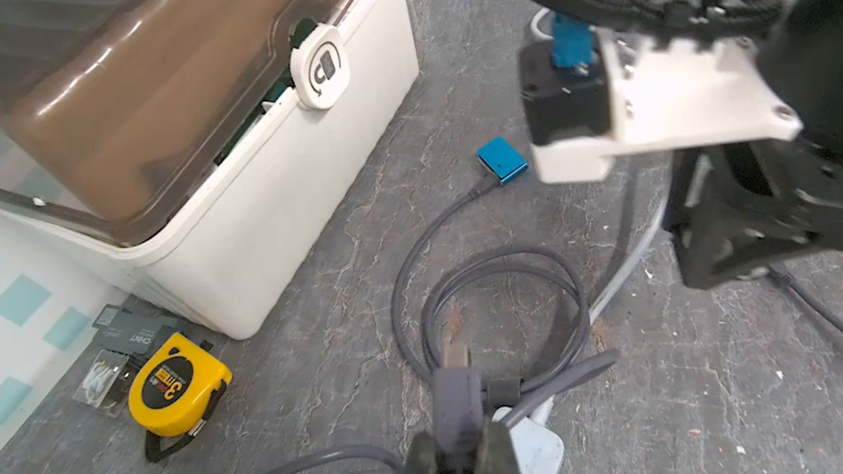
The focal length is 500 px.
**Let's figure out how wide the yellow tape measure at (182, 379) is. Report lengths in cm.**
5.7

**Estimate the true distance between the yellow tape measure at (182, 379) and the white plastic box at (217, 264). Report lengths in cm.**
8.7

